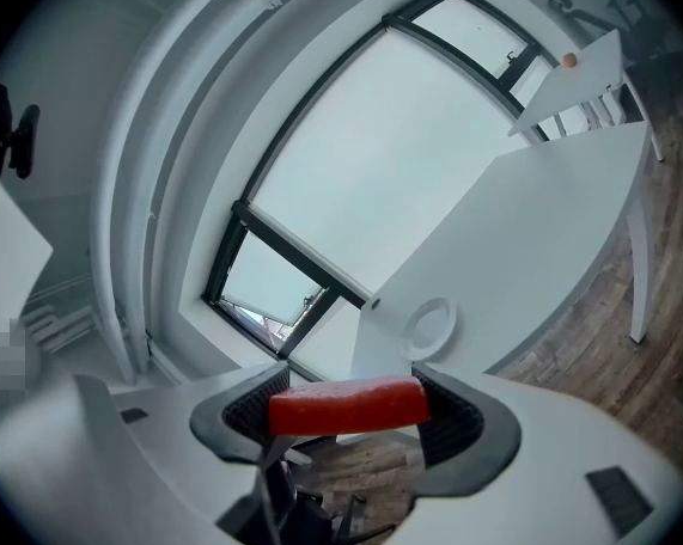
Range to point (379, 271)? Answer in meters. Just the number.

1.176

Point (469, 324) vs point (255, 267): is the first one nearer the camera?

yes

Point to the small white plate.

(428, 322)

